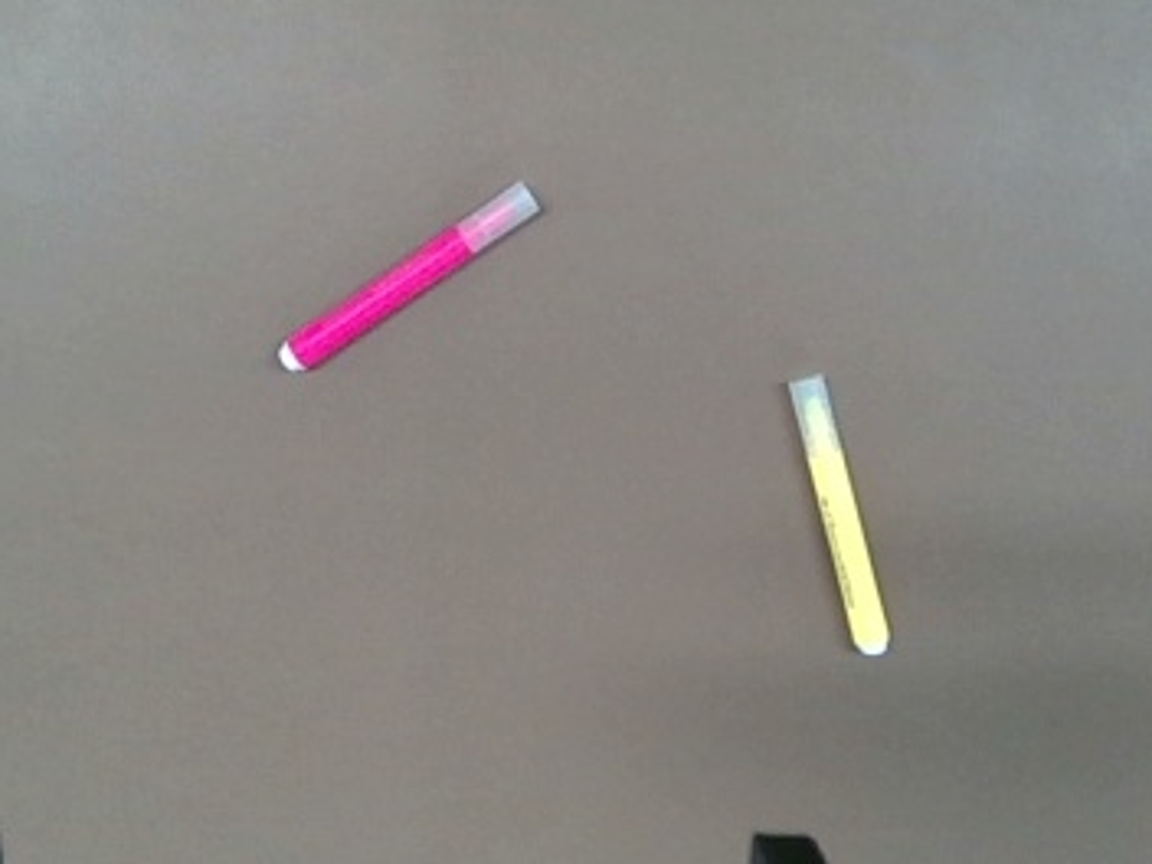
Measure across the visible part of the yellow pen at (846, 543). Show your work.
True span ≈ 13.5 cm
Edges: (806, 377), (874, 657)
Apparent span = √((874 − 806)² + (657 − 377)²) = 288 px
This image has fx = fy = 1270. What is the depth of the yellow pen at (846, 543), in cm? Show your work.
Depth = focal length × true span ÷ apparent span = 1270 × 13.5 ÷ 288 = 59.5 cm
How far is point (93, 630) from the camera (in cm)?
60.2
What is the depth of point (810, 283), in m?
0.574
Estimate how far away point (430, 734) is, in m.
0.605
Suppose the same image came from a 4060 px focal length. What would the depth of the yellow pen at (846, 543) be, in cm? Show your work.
Depth = focal length × true span ÷ apparent span = 4060 × 13.5 ÷ 288 = 190.3 cm
